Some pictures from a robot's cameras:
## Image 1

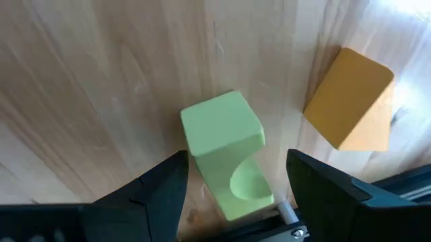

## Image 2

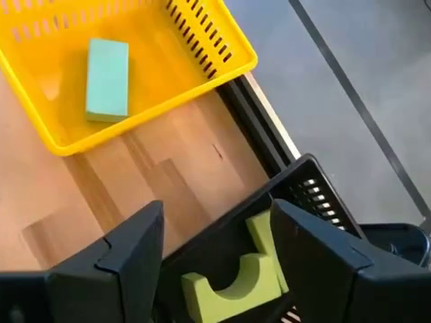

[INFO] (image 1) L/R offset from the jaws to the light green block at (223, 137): 1 centimeter left
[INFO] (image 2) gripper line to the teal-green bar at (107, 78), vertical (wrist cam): 4 centimeters up
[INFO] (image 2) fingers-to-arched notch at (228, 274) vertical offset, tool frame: 10 centimeters down
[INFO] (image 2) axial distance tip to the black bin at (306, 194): 11 centimeters
